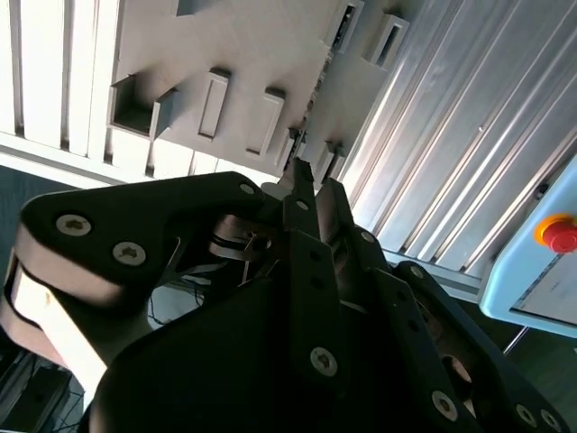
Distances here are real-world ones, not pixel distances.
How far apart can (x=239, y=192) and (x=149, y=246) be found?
0.039 m

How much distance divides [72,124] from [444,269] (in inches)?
16.17

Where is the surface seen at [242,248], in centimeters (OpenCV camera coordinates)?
(-1.4, 1.1, 11.3)

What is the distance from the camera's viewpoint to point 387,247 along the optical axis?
0.392m

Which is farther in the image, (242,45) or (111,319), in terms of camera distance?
(242,45)

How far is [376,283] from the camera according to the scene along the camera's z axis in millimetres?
97

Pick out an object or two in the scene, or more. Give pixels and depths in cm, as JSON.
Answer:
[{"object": "fixture plate", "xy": [252, 53], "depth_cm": 28.3}]

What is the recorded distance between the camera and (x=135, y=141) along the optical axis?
329 mm

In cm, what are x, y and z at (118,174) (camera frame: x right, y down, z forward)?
(-16.6, -3.8, 34.9)

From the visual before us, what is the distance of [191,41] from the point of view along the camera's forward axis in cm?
27.8

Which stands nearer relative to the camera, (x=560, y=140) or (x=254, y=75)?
(x=254, y=75)

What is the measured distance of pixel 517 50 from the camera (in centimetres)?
28.4

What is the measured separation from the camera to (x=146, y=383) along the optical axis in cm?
5.6

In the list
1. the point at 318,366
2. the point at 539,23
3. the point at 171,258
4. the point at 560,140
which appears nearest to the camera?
the point at 318,366

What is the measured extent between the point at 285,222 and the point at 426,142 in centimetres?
26.2

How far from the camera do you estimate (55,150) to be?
335 mm

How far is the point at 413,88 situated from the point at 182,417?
0.308 metres

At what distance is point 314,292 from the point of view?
8.2 cm
